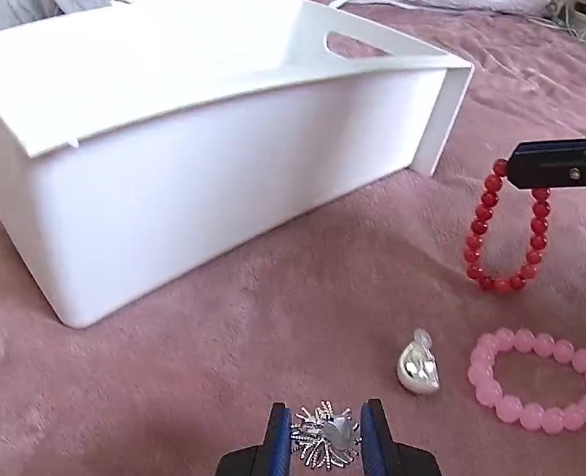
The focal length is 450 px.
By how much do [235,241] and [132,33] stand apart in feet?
0.568

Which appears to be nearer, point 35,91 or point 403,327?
point 403,327

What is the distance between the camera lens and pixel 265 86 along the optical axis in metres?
0.166

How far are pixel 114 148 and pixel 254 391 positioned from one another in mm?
106

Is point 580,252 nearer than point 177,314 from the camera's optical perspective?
No

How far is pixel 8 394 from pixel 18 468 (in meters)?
0.033

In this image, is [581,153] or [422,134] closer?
[581,153]

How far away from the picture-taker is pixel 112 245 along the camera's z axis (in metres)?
0.166

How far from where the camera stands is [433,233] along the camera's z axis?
274mm

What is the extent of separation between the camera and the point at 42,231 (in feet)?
0.466

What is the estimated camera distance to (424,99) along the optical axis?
293mm

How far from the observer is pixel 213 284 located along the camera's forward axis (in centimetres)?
21.6

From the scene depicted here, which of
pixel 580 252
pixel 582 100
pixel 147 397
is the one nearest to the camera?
pixel 147 397

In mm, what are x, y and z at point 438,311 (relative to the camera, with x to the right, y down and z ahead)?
(75, 37, 220)

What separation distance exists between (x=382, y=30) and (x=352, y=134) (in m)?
0.135

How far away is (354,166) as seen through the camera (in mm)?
280

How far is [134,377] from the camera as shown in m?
0.160

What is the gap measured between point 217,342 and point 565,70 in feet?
2.365

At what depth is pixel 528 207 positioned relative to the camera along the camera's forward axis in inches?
11.81

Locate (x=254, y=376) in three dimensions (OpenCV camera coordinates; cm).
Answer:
(-1.6, 5.6, 17.6)

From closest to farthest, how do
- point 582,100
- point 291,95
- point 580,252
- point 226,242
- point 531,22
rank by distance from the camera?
1. point 291,95
2. point 226,242
3. point 580,252
4. point 582,100
5. point 531,22

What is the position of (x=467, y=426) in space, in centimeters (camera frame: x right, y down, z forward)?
(7.4, 7.8, 16.6)

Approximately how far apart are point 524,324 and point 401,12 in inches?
33.18
